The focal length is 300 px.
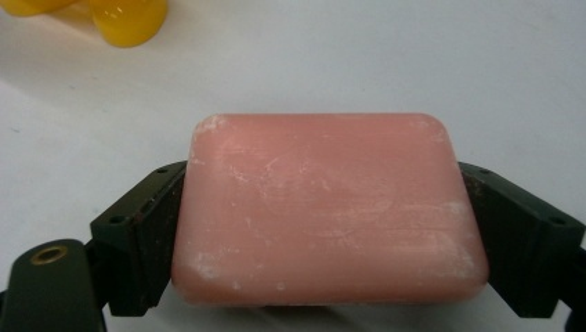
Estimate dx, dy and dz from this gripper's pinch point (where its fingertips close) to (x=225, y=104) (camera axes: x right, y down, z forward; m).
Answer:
(-0.037, -0.032, 0.014)

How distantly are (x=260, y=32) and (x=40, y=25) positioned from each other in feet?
0.359

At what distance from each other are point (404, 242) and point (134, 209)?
6.0 centimetres

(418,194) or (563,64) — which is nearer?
(418,194)

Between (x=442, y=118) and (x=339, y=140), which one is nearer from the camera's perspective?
(x=339, y=140)

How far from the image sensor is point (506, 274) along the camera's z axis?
0.070 metres

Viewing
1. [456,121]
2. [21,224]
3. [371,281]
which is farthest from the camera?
[456,121]

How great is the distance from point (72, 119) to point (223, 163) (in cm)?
8.8

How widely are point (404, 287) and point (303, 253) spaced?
23 mm

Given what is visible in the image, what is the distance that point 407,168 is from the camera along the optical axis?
0.076m

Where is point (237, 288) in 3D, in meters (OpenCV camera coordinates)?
(-0.012, 0.026, 0.063)

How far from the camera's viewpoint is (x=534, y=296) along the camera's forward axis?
0.065 meters

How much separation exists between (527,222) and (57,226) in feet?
0.450

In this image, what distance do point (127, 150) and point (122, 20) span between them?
0.064m

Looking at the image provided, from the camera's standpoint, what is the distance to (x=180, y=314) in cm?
8.7

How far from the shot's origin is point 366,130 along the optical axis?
0.081m

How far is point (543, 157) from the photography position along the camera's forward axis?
0.116 meters

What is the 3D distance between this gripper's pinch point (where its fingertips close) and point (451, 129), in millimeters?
61

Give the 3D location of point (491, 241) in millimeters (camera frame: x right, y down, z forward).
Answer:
(50, 19, 74)

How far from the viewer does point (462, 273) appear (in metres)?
0.065

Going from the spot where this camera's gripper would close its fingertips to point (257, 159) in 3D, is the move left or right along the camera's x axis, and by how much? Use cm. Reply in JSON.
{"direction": "left", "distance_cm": 1.8}

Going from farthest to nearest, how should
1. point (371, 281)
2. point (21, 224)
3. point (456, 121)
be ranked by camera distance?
point (456, 121), point (21, 224), point (371, 281)

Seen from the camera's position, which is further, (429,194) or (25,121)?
(25,121)

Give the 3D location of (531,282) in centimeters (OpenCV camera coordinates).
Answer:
(5.2, 2.5, 6.4)

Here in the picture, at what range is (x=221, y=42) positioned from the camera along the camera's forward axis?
14.4 cm

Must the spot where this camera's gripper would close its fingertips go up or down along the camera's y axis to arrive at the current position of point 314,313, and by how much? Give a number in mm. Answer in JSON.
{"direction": "down", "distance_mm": 34}

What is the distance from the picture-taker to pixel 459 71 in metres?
0.137
